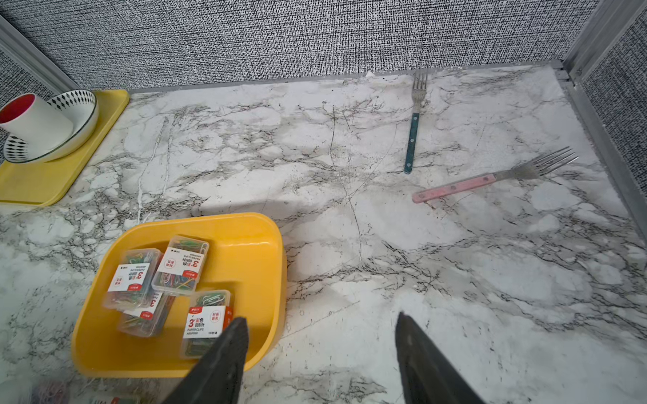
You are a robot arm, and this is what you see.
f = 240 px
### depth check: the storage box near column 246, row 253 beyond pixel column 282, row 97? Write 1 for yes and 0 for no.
0

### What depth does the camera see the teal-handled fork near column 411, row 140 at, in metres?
approximately 0.408 m

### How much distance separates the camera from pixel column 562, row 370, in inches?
approximately 10.2 in

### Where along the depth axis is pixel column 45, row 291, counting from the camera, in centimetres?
approximately 38.9 cm

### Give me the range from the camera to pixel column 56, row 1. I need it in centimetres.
approximately 48.3 cm

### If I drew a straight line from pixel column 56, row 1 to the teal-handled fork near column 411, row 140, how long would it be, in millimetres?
approximately 759 mm

